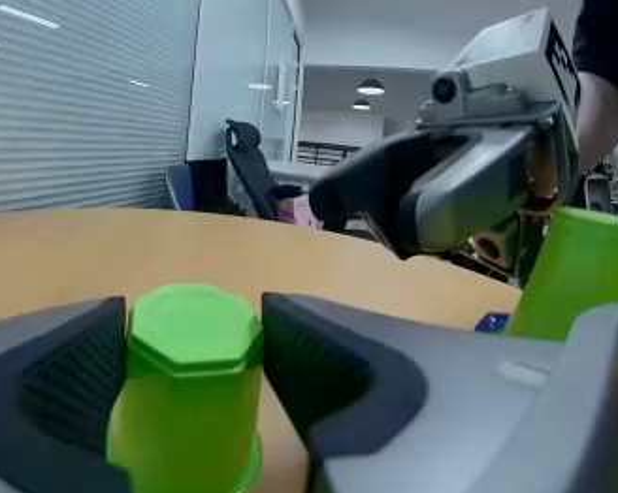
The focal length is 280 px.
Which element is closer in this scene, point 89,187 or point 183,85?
point 89,187

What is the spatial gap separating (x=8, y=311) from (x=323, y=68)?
15.688 ft

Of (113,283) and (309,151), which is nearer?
(113,283)

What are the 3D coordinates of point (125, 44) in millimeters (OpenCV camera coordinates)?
(-474, -548, 527)

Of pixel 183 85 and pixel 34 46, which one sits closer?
pixel 34 46

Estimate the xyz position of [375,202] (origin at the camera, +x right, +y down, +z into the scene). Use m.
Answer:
(0.044, -0.028, 0.196)

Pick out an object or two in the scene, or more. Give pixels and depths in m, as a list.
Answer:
- upturned green cup (189, 409): 0.089 m

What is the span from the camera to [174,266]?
353 mm

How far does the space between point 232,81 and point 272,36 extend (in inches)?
41.79

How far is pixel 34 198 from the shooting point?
0.418 m

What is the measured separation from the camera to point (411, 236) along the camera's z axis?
0.390 ft

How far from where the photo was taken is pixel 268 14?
1766mm

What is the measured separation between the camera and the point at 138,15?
0.532 meters

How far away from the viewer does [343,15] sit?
3523 mm

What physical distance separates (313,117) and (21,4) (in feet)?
15.680

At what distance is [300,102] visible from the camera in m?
4.007

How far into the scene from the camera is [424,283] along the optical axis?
453 millimetres

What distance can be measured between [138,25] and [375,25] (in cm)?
427.8
